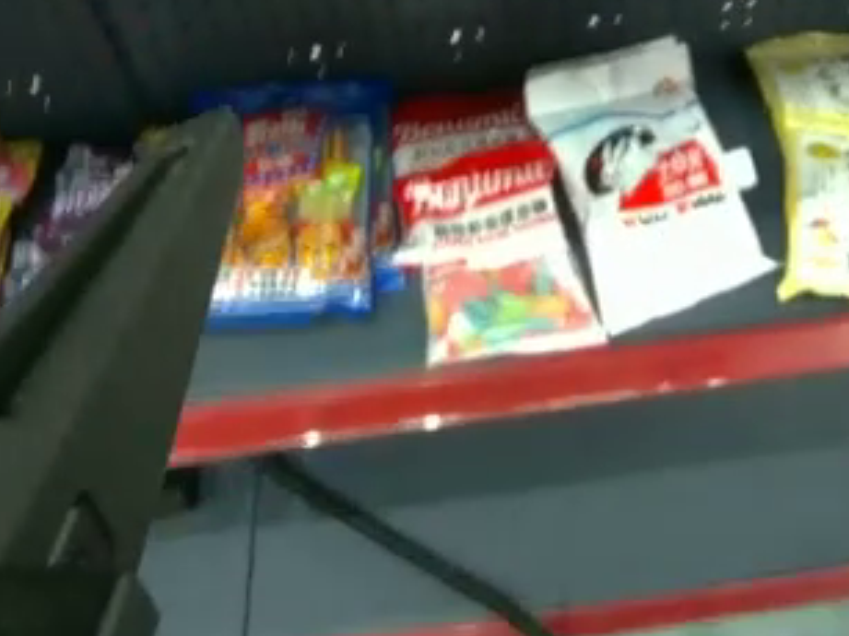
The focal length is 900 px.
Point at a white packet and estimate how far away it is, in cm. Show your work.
Location: (615, 109)
Edges: (572, 202), (720, 149)
Size in pixels = √((720 − 572)² + (202 − 149)²) = 157 px
Physical size ≈ 12.3 cm
Distance from the camera = focal length × physical size / size in pixels = 900 × 12.3 / 157 = 70.5 cm
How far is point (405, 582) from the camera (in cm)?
91.4
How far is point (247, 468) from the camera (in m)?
0.98
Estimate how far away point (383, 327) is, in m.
0.64
